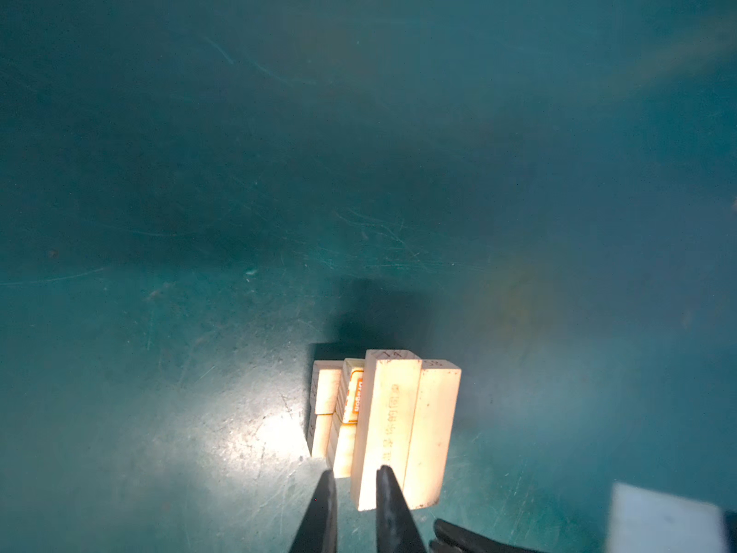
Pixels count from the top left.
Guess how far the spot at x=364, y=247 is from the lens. 176 mm
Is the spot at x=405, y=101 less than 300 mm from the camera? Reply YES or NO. YES
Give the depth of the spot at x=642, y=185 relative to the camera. 256 mm
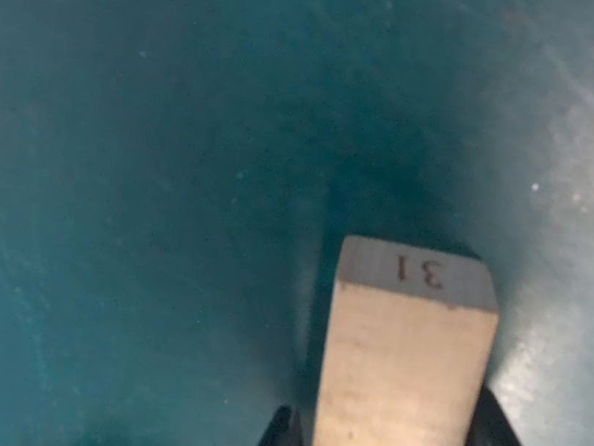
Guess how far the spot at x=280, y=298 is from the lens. 97 mm
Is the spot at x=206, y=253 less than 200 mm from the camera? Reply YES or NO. YES
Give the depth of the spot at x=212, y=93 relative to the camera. 82 mm
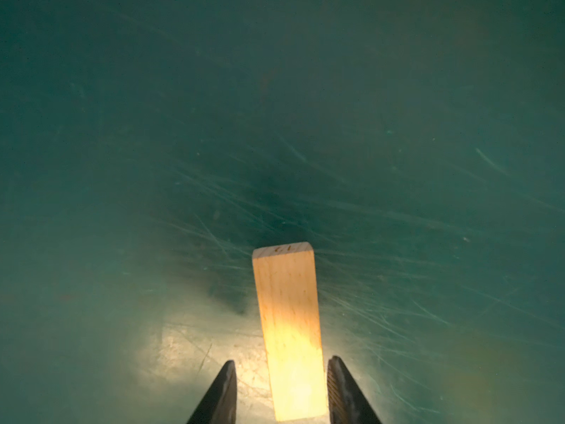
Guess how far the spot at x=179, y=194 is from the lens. 104 mm
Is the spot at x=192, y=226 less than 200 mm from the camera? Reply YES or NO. YES
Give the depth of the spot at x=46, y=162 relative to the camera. 100 mm
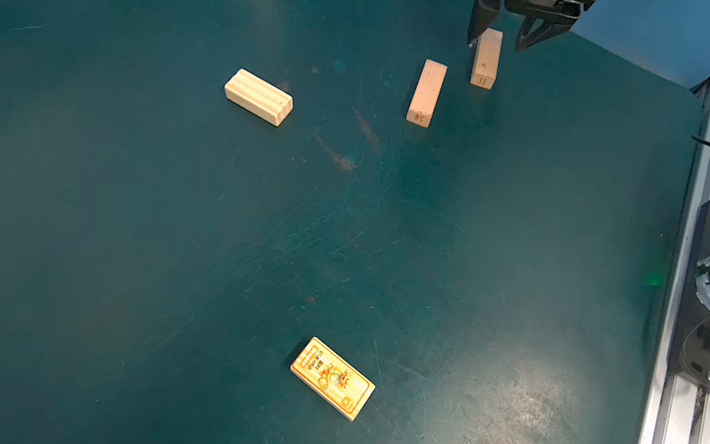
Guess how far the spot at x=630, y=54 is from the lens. 549 mm
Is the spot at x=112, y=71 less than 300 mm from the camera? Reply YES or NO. NO
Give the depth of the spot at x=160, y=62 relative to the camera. 417 mm
